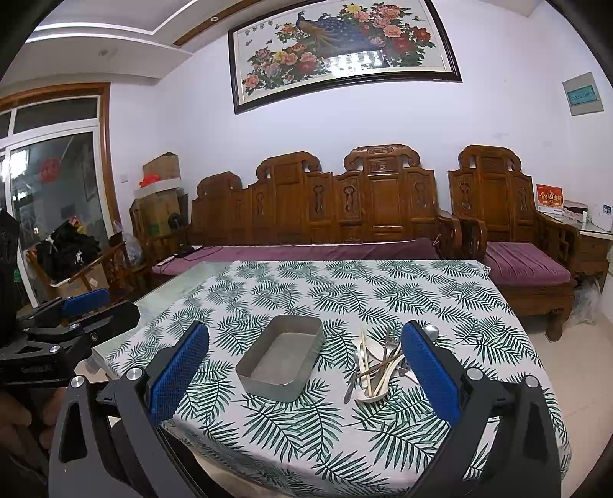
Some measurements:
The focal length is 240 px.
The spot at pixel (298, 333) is zero centimetres above the table.
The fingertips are twenty-eight centimetres off the table.
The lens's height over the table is thirty-six centimetres.
